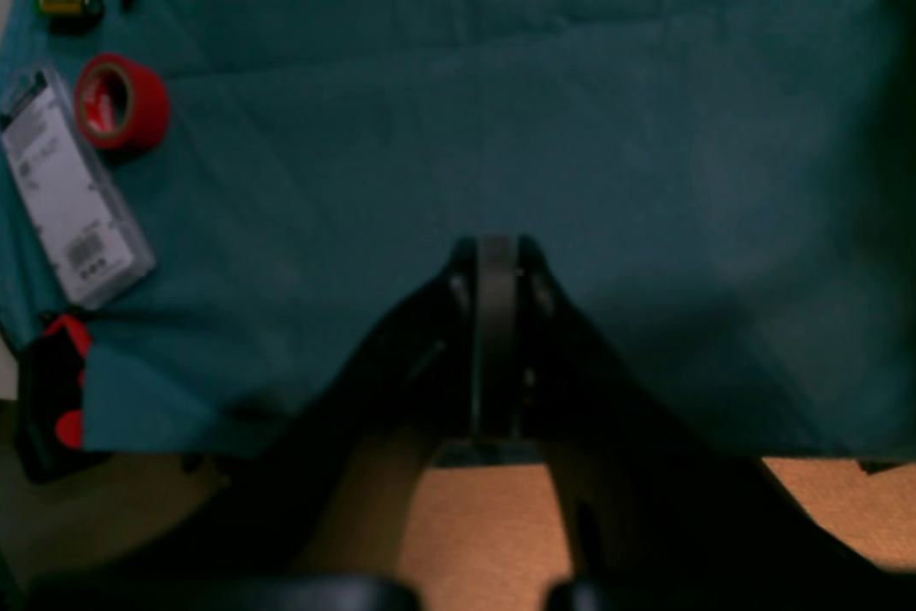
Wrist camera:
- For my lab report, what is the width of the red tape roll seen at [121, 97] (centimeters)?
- About 4.9 centimeters.
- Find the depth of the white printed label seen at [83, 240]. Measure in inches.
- About 9.6 inches from the camera.
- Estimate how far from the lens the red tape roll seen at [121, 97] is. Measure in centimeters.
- I'd say 25.1 centimeters.
